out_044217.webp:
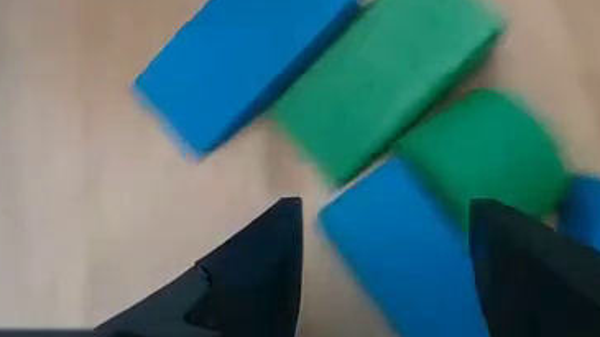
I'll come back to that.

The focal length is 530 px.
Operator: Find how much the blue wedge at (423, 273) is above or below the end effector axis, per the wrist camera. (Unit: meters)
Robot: 0.014 meters down
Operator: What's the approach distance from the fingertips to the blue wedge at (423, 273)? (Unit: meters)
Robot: About 0.006 meters
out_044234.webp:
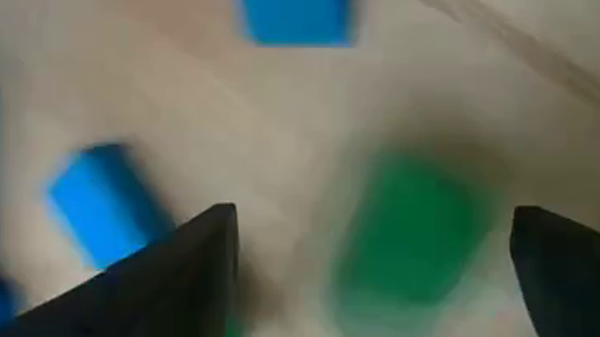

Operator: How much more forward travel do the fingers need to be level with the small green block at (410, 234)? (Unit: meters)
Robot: About 0.008 meters
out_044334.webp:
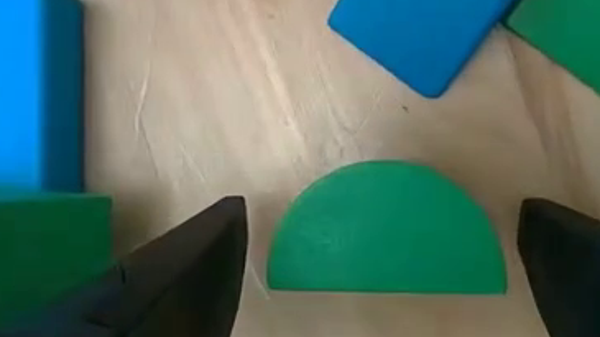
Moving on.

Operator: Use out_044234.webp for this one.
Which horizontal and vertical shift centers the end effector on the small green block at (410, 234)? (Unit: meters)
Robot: 0.007 meters right, 0.005 meters down
